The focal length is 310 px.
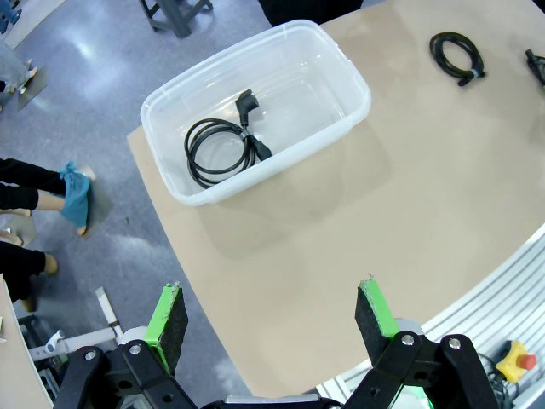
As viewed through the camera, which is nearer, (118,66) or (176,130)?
(176,130)

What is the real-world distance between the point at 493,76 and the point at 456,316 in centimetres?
54.3

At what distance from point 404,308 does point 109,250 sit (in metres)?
1.54

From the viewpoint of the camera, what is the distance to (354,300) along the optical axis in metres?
0.48

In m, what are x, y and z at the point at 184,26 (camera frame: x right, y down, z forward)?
(-0.524, -1.122, 1.591)

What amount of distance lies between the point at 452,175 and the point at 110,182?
1670 millimetres

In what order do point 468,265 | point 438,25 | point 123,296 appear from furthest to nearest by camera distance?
point 123,296 → point 438,25 → point 468,265

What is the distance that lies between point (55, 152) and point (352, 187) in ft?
6.62

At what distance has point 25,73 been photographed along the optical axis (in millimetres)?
1823

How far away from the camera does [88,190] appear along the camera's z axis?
161.3 centimetres

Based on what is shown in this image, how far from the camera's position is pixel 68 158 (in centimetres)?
167.4

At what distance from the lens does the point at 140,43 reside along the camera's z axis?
172.9 cm

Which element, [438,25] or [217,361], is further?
[217,361]

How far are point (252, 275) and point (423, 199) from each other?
0.32 metres

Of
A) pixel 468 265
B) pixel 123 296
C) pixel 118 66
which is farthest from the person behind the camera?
pixel 118 66

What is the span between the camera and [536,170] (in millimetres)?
463

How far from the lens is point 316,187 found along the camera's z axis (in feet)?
1.71

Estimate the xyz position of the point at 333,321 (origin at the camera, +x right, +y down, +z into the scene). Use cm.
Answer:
(10.4, 18.2, 48.3)

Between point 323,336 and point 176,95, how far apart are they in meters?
0.48

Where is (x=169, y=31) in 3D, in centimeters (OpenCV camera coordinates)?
(-65.8, -117.4, 170.7)

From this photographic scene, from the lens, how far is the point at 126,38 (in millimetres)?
1760

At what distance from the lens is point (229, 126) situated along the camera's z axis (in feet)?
1.70

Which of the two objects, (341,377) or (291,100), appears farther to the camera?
(341,377)
